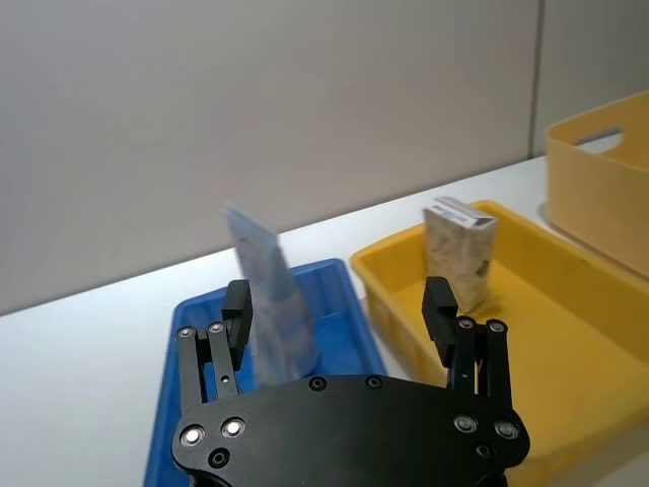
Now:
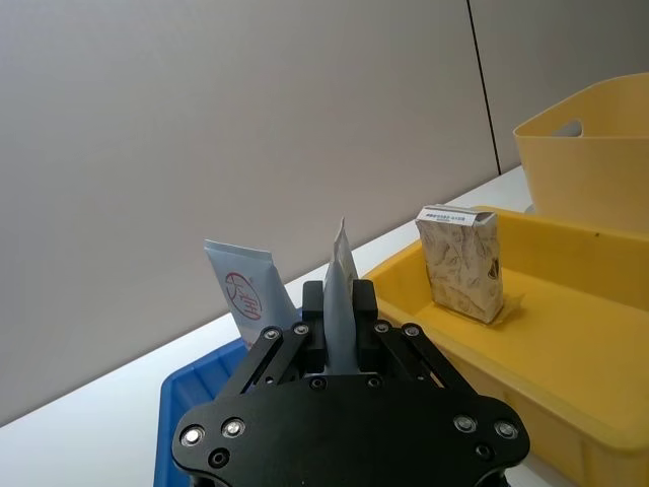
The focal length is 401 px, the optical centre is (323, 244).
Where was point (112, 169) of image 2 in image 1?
[148, 100]
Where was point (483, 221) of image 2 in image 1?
[482, 226]
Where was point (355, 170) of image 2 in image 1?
[383, 133]
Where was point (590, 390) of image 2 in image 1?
[531, 393]
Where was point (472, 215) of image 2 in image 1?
[473, 219]
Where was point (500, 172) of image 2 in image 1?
[530, 156]
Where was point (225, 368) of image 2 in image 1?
hidden
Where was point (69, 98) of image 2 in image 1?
[114, 23]
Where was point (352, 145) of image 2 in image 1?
[385, 107]
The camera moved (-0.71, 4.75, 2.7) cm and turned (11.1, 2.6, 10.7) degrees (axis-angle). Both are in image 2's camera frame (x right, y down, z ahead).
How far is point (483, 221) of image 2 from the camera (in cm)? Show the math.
Match in image 1: (482, 226)
Lens distortion: small
Corrected for the turn = (482, 226) rotated by (-11.1, -2.6, -10.7) degrees = (463, 276)
Shift in y = 276 - 221 = 55 px
Pixels from centre = 276 - 244 = 32 px
Depth = (focal length * move down - pixels from centre * move ahead) / shift = (401 * 4.75 - 32 * 2.7) / 55 = (1904.75 - 86.4) / 55 = 1818.35 / 55 = 33.1 cm
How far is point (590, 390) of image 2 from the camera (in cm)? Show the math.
Match in image 1: (531, 393)
Lens distortion: small
Corrected for the turn = (531, 393) rotated by (-11.1, -2.6, -10.7) degrees = (558, 440)
Shift in y = 440 - 390 = 50 px
Pixels from centre = 440 - 244 = 196 px
Depth = (focal length * move down - pixels from centre * move ahead) / shift = (401 * 4.75 - 196 * 2.7) / 50 = (1904.75 - 529.2) / 50 = 1375.55 / 50 = 27.5 cm
